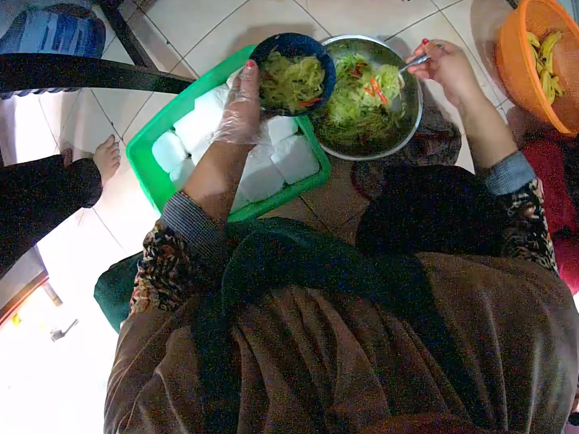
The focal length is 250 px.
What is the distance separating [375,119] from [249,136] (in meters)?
0.307

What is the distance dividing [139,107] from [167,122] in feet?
0.635

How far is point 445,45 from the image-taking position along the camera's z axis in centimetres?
25.3

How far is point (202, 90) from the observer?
44.4 cm

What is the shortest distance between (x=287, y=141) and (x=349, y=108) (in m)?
0.146

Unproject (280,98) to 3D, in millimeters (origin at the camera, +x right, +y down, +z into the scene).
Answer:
(-17, -177, 344)

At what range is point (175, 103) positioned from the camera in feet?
1.434

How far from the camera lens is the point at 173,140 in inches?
20.90

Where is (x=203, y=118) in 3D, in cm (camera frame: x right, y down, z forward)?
(-19.3, -21.3, 49.7)

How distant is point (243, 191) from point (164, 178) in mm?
219

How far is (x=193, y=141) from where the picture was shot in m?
0.527

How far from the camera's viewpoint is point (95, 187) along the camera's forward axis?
620 millimetres

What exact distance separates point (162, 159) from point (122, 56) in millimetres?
281

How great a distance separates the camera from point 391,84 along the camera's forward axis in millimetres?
327

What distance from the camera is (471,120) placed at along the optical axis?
0.261 metres

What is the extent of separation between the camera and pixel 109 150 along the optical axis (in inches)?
23.38

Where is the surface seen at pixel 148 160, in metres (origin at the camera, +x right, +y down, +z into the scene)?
(-0.347, -0.135, 0.533)
